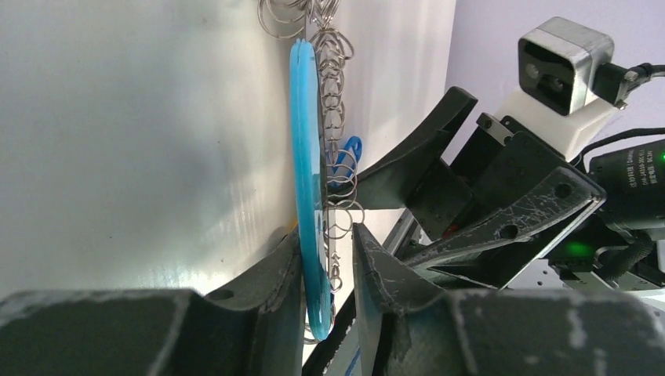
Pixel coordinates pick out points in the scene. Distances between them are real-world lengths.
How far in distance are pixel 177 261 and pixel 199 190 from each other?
2.7 centimetres

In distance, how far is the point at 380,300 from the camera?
66 millimetres

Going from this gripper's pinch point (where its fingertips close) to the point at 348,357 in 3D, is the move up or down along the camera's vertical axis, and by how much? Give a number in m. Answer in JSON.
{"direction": "down", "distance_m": 0.154}

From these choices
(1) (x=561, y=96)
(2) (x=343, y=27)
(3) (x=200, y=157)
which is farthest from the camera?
(2) (x=343, y=27)

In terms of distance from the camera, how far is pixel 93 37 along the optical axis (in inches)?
3.41

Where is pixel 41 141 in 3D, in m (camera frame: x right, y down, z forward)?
(-0.071, -0.012, 0.080)

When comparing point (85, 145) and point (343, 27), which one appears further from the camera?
point (343, 27)

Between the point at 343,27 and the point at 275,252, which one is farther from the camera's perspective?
the point at 343,27

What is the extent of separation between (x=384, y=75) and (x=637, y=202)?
0.207 m

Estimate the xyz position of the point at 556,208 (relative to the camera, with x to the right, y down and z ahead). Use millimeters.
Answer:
(110, 9, 168)

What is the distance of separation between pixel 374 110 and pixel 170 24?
0.214 metres

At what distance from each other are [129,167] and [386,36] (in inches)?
10.02

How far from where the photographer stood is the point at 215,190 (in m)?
0.137

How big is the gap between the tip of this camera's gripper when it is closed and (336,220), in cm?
11.8

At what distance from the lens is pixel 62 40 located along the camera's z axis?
81 mm

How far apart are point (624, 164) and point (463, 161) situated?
97 millimetres

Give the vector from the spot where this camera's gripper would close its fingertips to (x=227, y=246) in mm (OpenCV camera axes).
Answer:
(-46, 8, 1)

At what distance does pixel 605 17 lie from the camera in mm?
562

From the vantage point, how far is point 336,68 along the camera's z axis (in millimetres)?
212

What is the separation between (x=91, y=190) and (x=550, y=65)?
0.216 metres

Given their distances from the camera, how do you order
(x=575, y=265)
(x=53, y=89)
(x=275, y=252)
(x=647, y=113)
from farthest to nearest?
1. (x=647, y=113)
2. (x=575, y=265)
3. (x=275, y=252)
4. (x=53, y=89)

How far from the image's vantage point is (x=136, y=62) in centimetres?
9.8

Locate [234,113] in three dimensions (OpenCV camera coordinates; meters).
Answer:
(-0.042, -0.032, 0.140)

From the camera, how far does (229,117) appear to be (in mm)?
137

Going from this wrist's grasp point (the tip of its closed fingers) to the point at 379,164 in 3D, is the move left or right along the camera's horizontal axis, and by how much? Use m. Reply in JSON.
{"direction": "right", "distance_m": 0.033}

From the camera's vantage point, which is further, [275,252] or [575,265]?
[575,265]

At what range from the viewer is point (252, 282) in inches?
3.21
